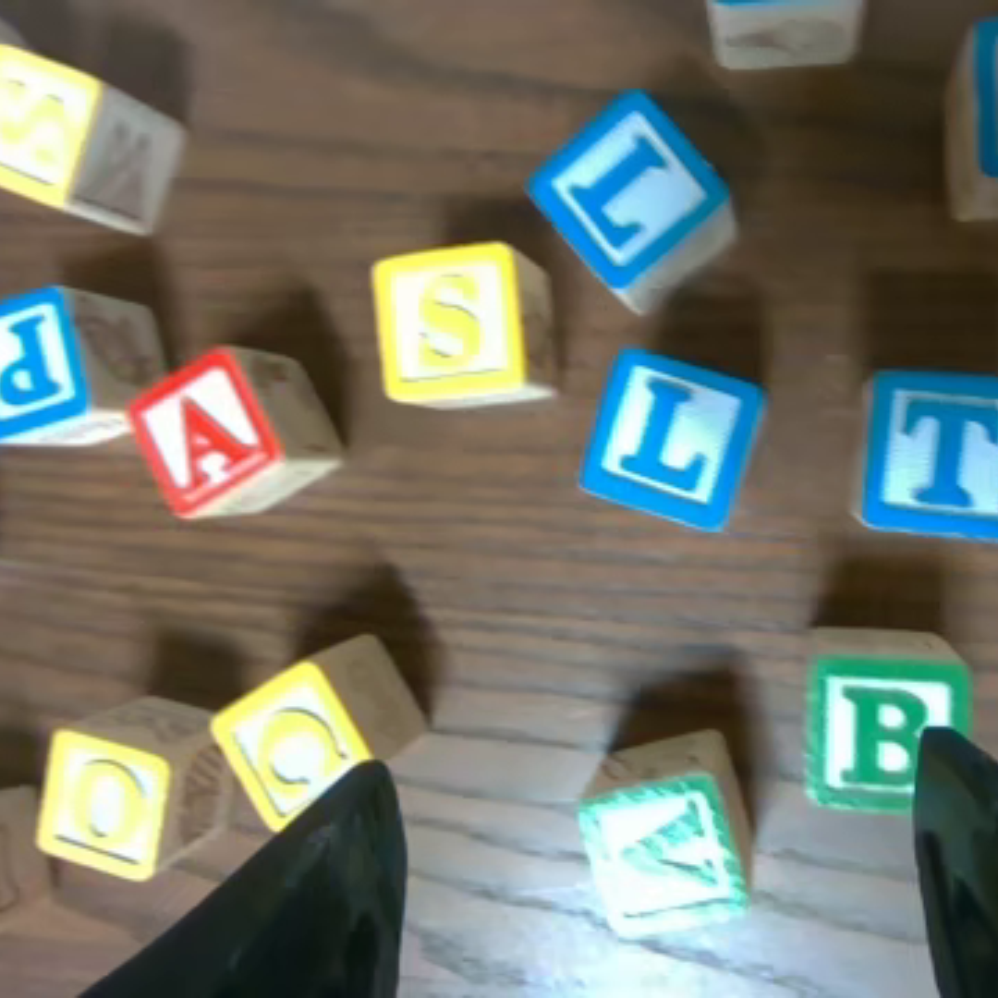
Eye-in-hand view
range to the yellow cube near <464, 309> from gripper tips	121 millimetres
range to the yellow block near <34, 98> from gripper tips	209 millimetres
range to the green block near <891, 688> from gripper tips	93 millimetres
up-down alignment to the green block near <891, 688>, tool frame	35 millimetres down
